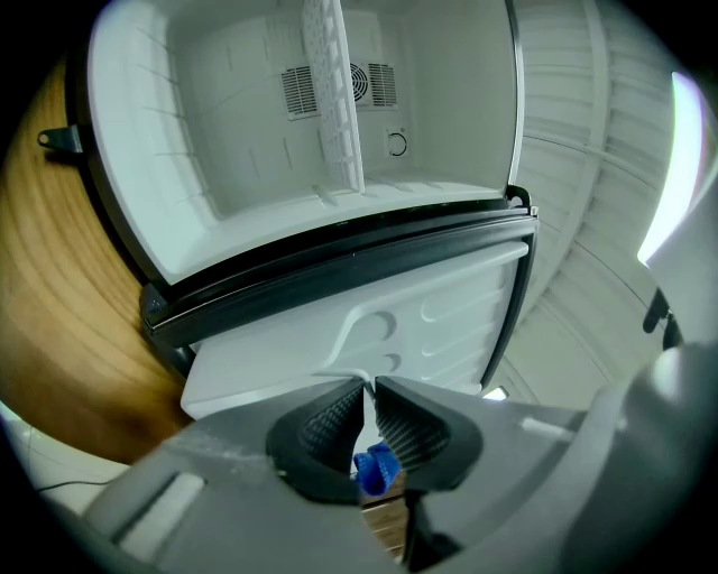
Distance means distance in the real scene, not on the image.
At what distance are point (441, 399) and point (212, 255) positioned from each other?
0.644ft

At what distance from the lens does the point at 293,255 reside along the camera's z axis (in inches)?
4.29

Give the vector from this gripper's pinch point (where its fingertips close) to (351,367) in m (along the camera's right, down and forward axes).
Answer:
(-0.023, 0.029, 0.064)

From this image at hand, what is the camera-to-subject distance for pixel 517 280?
0.639 ft

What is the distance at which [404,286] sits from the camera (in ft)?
0.417

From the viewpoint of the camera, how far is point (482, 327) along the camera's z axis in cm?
22.5

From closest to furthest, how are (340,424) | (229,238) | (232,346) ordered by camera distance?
(340,424) → (232,346) → (229,238)

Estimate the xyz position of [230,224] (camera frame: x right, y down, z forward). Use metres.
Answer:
(-0.167, -0.082, 0.169)

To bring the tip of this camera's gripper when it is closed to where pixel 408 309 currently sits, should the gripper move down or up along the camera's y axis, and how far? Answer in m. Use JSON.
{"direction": "up", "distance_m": 0.035}

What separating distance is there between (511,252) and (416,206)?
11.4cm

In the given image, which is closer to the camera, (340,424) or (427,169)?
(340,424)

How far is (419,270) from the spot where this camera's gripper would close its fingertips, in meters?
0.084

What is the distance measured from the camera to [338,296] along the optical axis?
0.409 feet

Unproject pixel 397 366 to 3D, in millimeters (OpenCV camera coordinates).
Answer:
(39, 92, 197)

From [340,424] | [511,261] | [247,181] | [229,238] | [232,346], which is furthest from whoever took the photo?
[247,181]

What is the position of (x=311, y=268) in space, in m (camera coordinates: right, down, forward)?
(-0.037, -0.015, 0.111)

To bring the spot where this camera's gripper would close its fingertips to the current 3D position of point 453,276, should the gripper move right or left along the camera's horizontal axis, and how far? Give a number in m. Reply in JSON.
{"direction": "right", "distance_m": 0.066}

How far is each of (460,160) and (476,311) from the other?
0.237 m

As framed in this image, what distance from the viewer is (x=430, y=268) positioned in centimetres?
13.8

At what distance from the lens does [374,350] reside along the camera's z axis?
0.561 ft

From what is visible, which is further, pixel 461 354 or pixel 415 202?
pixel 461 354

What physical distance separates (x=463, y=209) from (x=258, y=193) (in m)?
0.328

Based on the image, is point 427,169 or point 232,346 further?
point 427,169

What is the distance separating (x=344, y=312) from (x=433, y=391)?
72 millimetres

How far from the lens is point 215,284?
9.6cm

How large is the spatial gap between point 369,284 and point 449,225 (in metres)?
0.085

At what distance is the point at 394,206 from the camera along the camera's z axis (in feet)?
0.495
